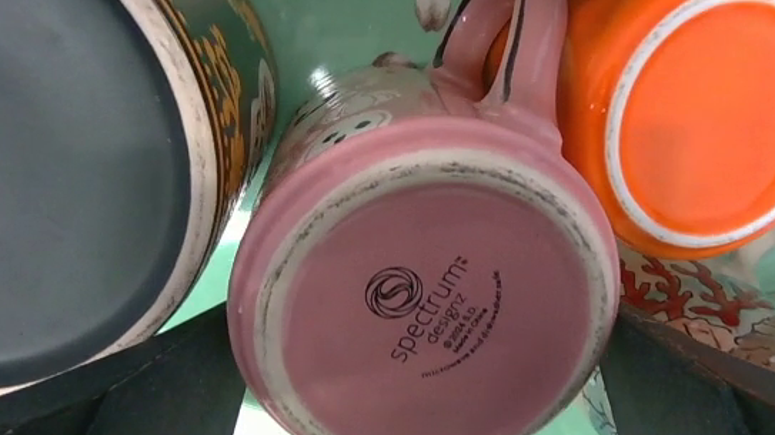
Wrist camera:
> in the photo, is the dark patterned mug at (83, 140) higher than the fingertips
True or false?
true
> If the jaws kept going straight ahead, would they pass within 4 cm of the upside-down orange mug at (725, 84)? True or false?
false
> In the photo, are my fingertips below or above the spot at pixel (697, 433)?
above
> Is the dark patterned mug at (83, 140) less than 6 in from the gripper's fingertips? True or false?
true
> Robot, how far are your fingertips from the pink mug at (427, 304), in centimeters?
3.5
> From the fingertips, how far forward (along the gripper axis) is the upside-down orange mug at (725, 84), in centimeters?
3.9
